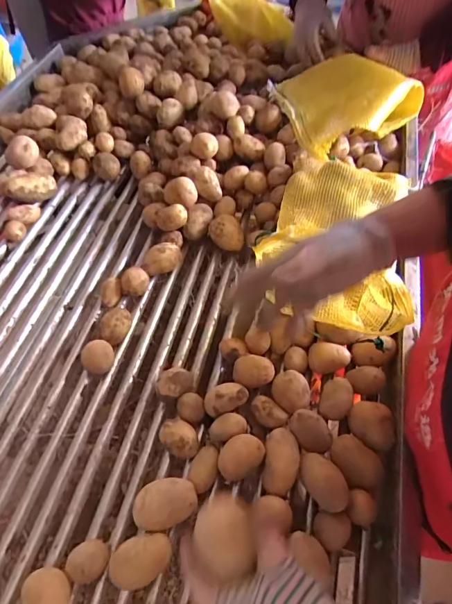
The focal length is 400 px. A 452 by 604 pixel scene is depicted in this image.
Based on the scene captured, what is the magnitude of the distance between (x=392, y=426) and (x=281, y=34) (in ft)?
3.530

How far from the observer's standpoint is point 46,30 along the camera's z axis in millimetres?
1114

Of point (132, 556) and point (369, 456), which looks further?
point (369, 456)

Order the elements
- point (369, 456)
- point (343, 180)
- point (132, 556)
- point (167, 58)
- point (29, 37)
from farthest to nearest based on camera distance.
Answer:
1. point (29, 37)
2. point (167, 58)
3. point (343, 180)
4. point (369, 456)
5. point (132, 556)

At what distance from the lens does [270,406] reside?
0.573 metres

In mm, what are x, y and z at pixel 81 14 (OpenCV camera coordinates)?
(-377, -750, 1046)

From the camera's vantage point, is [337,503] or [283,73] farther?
[283,73]

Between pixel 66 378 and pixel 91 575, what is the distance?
27.8 cm

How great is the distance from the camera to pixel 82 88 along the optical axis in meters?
0.861

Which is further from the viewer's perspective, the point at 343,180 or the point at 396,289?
the point at 343,180

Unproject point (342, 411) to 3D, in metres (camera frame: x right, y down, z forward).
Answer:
(0.165, 0.154, 0.564)

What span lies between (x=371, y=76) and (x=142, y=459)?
0.833 meters

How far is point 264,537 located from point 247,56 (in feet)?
3.547

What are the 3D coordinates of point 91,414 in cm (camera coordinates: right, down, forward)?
(-20.4, 17.0, 60.8)

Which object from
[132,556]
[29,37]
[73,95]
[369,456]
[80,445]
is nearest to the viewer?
[132,556]

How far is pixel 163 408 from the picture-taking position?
61.5cm

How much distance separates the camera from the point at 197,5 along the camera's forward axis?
1.116 meters

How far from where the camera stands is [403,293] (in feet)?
1.677

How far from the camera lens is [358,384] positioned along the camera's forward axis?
59.9 cm

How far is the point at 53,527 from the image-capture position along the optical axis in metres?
0.523

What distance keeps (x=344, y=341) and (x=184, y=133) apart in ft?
1.792

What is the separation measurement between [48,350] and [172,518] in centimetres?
34.0

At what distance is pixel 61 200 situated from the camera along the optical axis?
0.848 metres
